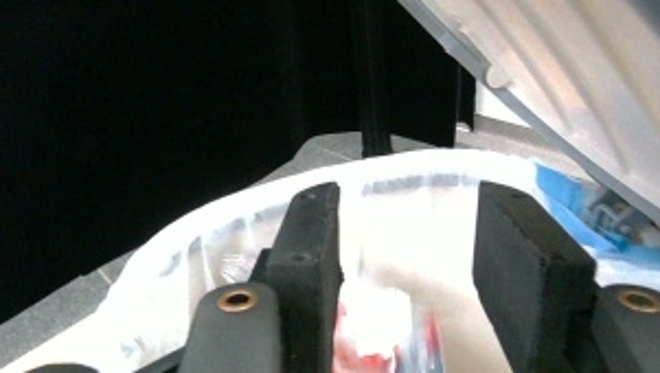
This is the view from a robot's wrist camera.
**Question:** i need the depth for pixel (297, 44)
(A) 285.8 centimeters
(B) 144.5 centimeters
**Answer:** B

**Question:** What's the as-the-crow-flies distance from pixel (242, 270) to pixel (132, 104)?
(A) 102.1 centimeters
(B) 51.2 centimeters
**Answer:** A

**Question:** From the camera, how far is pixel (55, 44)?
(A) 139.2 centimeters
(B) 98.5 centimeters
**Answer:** B

